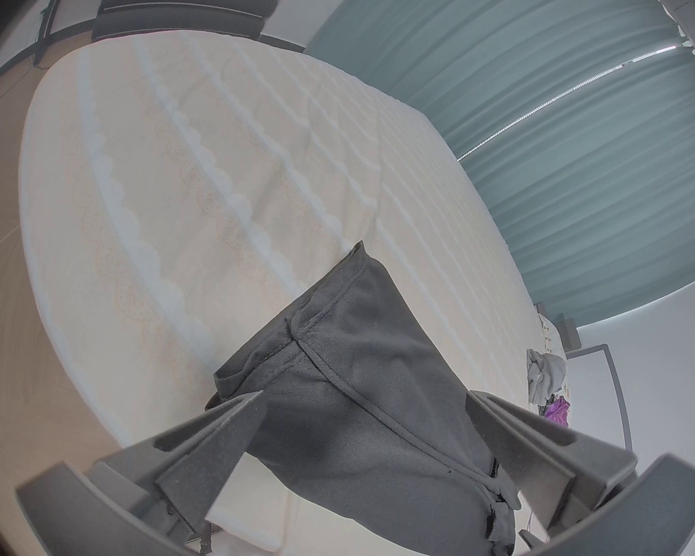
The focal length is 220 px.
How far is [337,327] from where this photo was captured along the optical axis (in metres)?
0.166

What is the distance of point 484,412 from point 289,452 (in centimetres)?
11.2

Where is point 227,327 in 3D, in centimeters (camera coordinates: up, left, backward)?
(-3.0, 7.5, -12.5)

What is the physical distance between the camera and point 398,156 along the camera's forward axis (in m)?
0.418

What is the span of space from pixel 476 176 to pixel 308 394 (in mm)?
1698

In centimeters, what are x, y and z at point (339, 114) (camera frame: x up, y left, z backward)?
(28.5, 1.9, -33.3)

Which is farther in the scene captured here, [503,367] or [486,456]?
[503,367]

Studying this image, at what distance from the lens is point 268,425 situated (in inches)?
4.30

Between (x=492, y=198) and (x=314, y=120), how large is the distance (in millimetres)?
1528

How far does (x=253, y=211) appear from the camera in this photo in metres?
0.165

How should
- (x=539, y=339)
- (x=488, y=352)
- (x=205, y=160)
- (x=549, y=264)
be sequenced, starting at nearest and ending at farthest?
(x=205, y=160) → (x=488, y=352) → (x=539, y=339) → (x=549, y=264)

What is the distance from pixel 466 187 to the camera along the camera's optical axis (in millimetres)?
846

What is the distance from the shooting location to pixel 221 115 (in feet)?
0.584

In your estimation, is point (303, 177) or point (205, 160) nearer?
point (205, 160)

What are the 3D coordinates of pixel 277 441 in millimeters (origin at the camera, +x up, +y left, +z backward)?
(-96, 43, -107)

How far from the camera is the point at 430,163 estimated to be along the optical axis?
1.884 ft

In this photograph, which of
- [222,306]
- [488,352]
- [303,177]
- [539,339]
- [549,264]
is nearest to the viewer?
[222,306]

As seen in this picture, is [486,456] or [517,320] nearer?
[486,456]

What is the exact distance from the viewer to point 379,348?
182mm

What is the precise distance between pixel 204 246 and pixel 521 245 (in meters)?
1.858

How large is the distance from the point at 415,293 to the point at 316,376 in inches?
6.84

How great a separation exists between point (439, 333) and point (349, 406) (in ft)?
0.584

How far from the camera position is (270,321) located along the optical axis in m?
0.144
